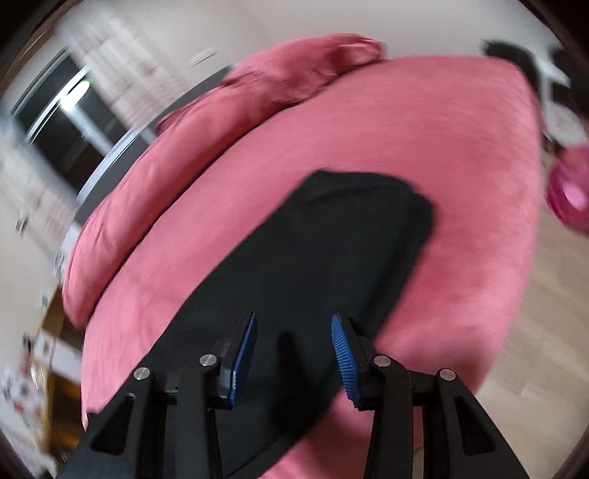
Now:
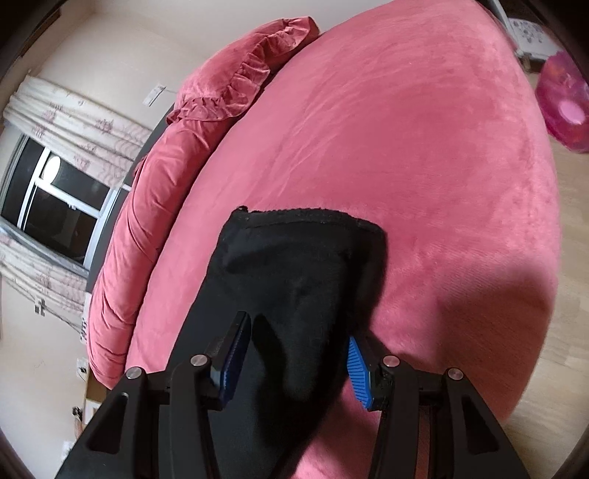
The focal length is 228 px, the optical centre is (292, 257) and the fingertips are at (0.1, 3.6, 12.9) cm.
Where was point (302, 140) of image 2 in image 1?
[369, 141]
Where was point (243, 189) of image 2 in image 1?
[308, 160]
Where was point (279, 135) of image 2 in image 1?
[345, 131]
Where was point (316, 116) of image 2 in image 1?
[380, 129]
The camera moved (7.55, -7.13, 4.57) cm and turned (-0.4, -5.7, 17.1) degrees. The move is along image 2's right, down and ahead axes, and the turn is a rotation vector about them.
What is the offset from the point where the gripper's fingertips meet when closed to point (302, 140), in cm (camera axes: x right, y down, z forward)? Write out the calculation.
In image 1: (369, 141)
Lens distortion: too large to triangulate
Depth by eye ~ 23.6 cm
Right of the camera ~ 1.2 cm
Down from the camera ~ -13.4 cm
From the fingertips = (right, down, depth) - fingertips = (1.2, -13.4, 23.6) - (0.1, 3.6, 12.9) = (1.1, -17.0, 10.7) cm
Between the fingers? no
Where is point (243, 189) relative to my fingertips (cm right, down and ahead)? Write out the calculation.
In image 1: (308, 160)
Lens distortion: small
Without the rotation = (308, 160) rotated by (0.4, 5.7, -17.1) degrees = (301, 154)
Parallax in x = 301 - 243 = 58 px
Pixels from centre = 301 - 292 = 9 px
Depth = (focal length * move right - pixels from centre * move ahead) / parallax = (228 * 7.55 - 9 * 4.57) / 58 = (1721.4 - 41.13) / 58 = 1680.27 / 58 = 29.0 cm
Right of the camera ~ -6.5 cm
Down from the camera ~ -9.1 cm
From the fingertips = (right, down, depth) - fingertips = (-6.5, -9.1, 29.0) - (0.1, 3.6, 12.9) = (-6.6, -12.7, 16.1) cm
Between the fingers? no
